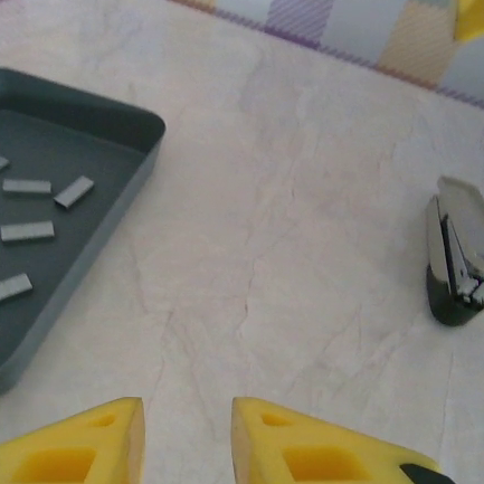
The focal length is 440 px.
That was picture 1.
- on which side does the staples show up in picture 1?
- Left
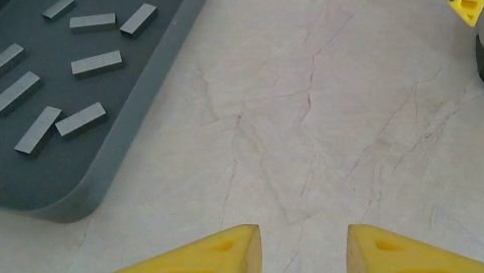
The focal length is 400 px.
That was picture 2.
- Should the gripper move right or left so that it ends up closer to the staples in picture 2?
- Left
